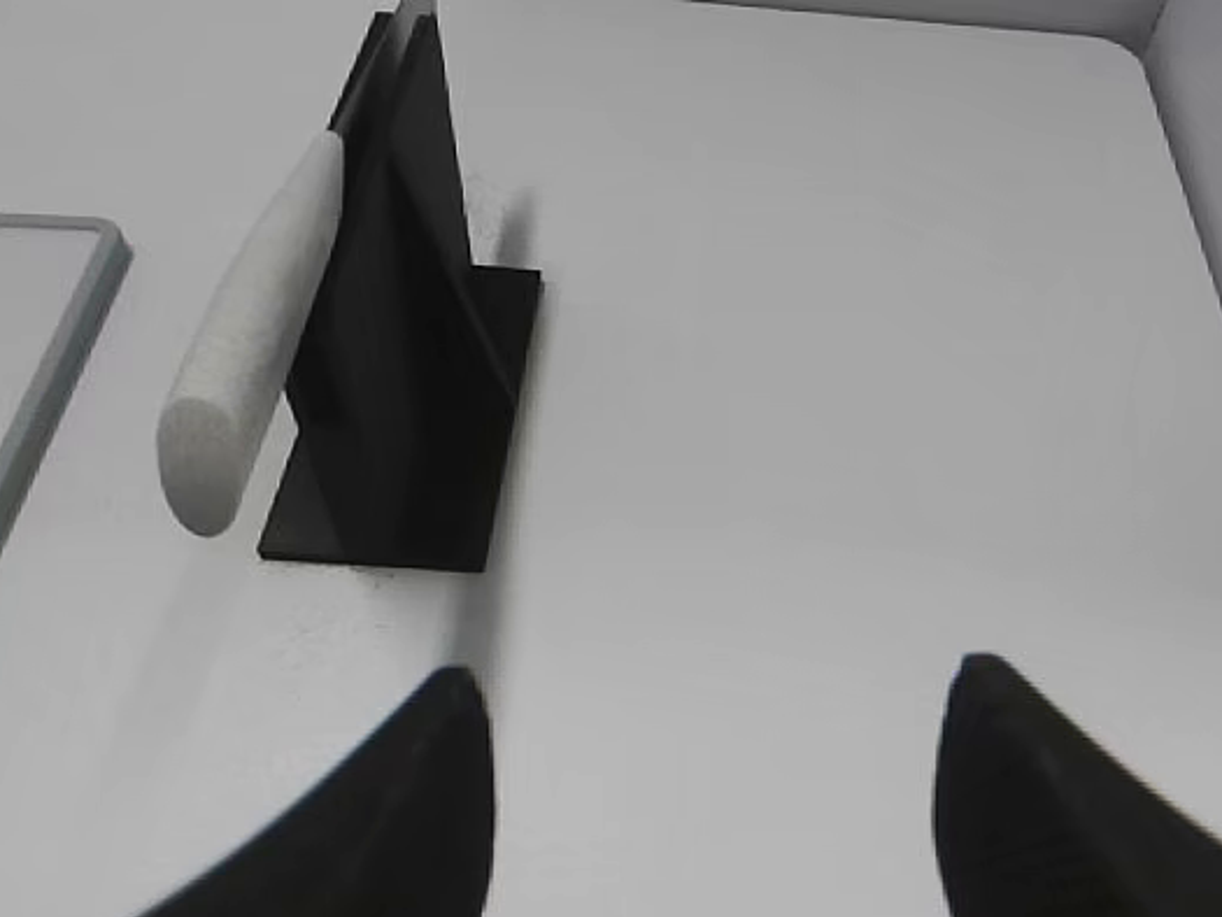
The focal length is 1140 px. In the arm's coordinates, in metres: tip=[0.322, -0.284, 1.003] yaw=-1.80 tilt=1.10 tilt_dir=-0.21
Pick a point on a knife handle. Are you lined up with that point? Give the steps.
Knife handle: pixel (233, 371)
Where the gripper would land if lowered straight down: below the picture
Error right in the picture ≈ -0.111 m
Error up in the picture ≈ 0.136 m
Picture right, in the arm's axes = (cos(yaw), sin(yaw)) = (cos(-1.80), sin(-1.80)) = (-0.227, -0.974)
Picture up, in the arm's axes = (-sin(yaw), cos(yaw)) = (0.974, -0.227)
Move = error right × picture right + error up × picture up = -0.111 × (-0.227, -0.974) + 0.136 × (0.974, -0.227) = (0.158, 0.077) m
New position = tip + move = (0.322, -0.284) + (0.158, 0.077) = (0.480, -0.207) m
Distance to move = √(0.158² + 0.077²) = 0.176 m
Lined up (within 0.02 m)? 0.176 ≥ 0.02, so no
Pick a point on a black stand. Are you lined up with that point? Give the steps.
Black stand: pixel (410, 366)
Where the gripper would land if lowered straight down: below the picture
Error right in the picture ≈ -0.108 m
Error up in the picture ≈ 0.236 m
Picture right, in the arm's axes = (cos(yaw), sin(yaw)) = (cos(-1.80), sin(-1.80)) = (-0.227, -0.974)
Picture up, in the arm's axes = (-sin(yaw), cos(yaw)) = (0.974, -0.227)
Move = error right × picture right + error up × picture up = -0.108 × (-0.227, -0.974) + 0.236 × (0.974, -0.227) = (0.254, 0.052) m
New position = tip + move = (0.322, -0.284) + (0.254, 0.052) = (0.576, -0.232) m
Distance to move = √(0.254² + 0.052²) = 0.259 m
Lined up (within 0.02 m)? 0.259 ≥ 0.02, so no
